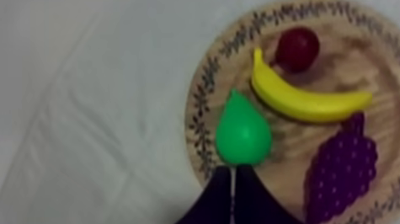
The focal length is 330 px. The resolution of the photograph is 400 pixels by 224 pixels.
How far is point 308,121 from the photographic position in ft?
1.264

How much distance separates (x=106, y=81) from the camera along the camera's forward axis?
49.0cm

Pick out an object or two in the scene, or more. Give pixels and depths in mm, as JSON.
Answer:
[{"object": "pear", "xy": [242, 136], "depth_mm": 348}, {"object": "small red fruit", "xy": [298, 48], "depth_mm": 362}, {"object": "banana", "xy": [307, 101], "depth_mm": 353}]

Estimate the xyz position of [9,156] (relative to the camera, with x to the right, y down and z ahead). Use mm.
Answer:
(-357, 82, 530)

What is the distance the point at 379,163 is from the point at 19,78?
0.596m

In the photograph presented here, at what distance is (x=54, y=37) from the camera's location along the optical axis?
52.3cm

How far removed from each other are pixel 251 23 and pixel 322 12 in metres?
0.097

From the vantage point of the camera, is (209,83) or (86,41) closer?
(209,83)

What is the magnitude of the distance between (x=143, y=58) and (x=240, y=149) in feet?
0.710

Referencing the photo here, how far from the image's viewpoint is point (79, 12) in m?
0.522

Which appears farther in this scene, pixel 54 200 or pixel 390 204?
pixel 54 200

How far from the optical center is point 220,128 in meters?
0.364

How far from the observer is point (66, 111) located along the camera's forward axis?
0.506 m

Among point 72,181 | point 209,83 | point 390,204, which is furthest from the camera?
point 72,181

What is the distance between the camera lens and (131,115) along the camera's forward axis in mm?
467

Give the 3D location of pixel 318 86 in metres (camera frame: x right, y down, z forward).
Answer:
(0.147, -0.032, 0.388)

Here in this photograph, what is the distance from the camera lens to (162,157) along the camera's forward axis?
0.440m

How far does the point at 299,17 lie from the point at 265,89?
11.5cm
